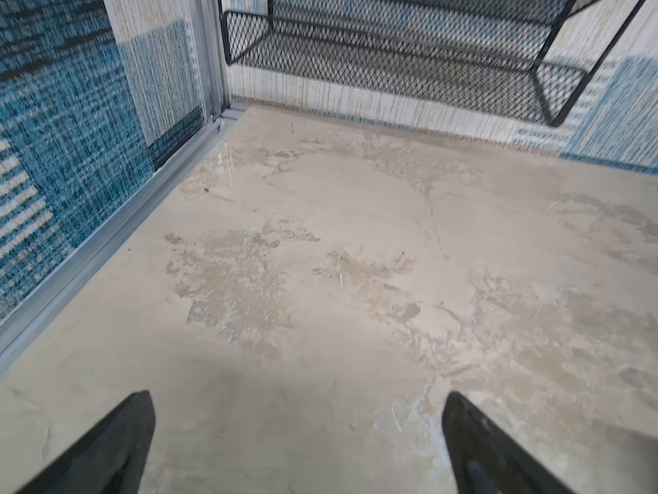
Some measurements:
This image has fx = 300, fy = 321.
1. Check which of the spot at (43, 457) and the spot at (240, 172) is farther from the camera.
The spot at (240, 172).
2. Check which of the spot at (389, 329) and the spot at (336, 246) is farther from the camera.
The spot at (336, 246).
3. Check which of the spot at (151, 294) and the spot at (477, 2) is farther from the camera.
The spot at (477, 2).
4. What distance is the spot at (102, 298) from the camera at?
8.0 inches.
